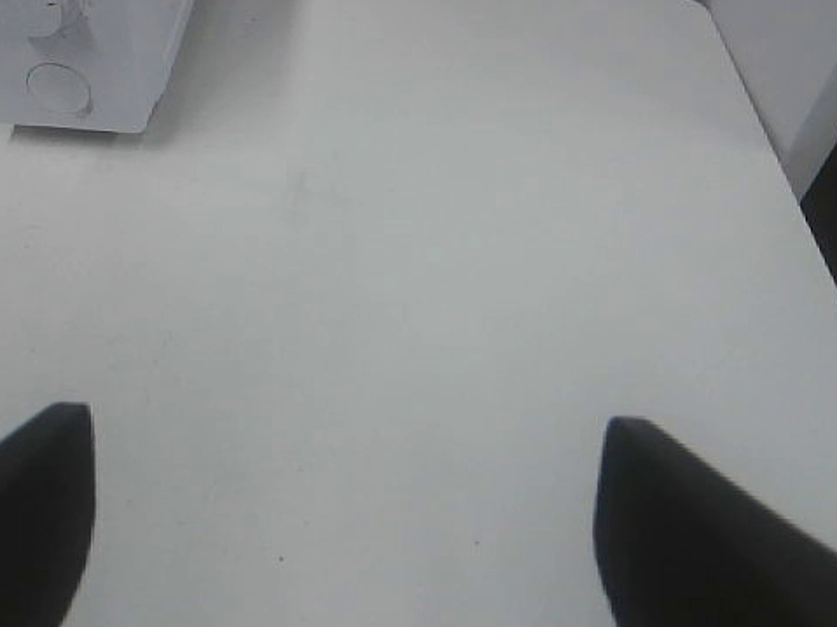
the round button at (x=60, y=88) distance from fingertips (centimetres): 42.5
